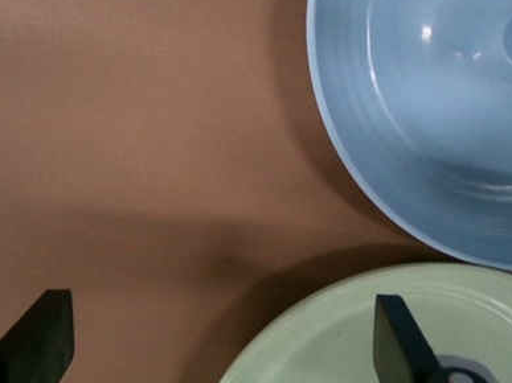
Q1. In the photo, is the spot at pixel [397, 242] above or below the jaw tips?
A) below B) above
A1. B

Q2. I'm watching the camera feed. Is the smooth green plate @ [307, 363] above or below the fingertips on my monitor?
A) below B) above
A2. A

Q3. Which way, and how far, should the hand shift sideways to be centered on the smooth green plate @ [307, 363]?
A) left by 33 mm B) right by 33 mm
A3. B

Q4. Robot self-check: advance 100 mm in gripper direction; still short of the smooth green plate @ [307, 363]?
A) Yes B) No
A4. B

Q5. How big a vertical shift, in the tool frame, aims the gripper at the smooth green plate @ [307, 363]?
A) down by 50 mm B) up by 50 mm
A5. A

